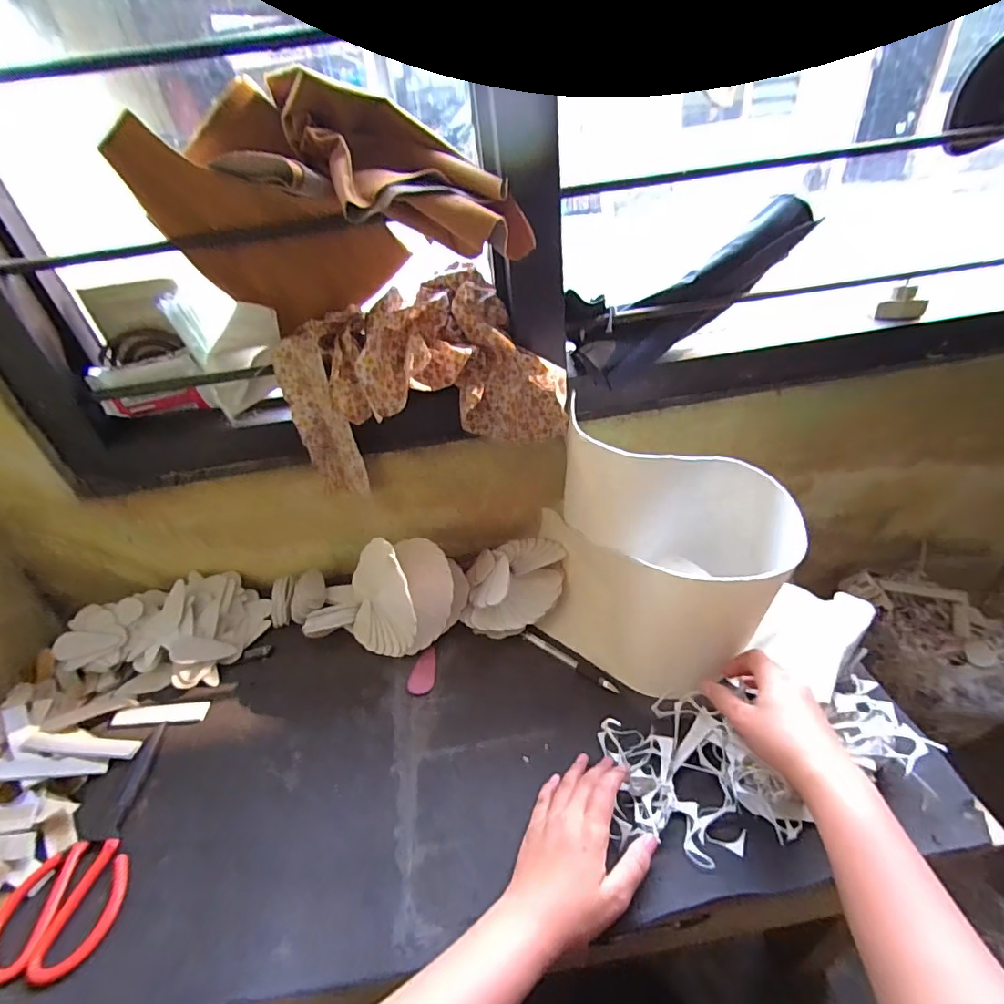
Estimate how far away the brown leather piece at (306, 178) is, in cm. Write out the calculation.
Edge pixels: (100, 142), (534, 248)
Real size across the line of sight ~ 44.0 cm
Size in the image = sqrt((534 - 100)**2 + (248 - 142)**2) = 447 px
Focal length ~ 500 px
Distance = focal length * real size / size in the image = 500 * 44.0 / 447 = 49.2 cm
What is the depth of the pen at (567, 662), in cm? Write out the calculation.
Edge pixels: (524, 632), (620, 692)
Real size across the line of sight ~ 13.0 cm
Size in the image = sqrt((620 - 524)**2 + (692 - 632)**2) = 113 px
Distance = focal length * real size / size in the image = 500 * 13.0 / 113 = 57.5 cm
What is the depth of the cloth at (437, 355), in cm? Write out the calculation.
Edge pixels: (309, 454), (564, 370)
Real size across the line of sight ~ 31.7 cm
Size in the image = sqrt((564 - 309)**2 + (454 - 370)**2) = 268 px
Distance = focal length * real size / size in the image = 500 * 31.7 / 268 = 59.1 cm
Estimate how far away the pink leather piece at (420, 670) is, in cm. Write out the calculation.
Edge pixels: (434, 648), (414, 696)
Real size across the line of sight ~ 6.1 cm
Size in the image = sqrt((434 - 414)**2 + (696 - 648)**2) = 52 px
Distance = focal length * real size / size in the image = 500 * 6.1 / 52 = 58.7 cm
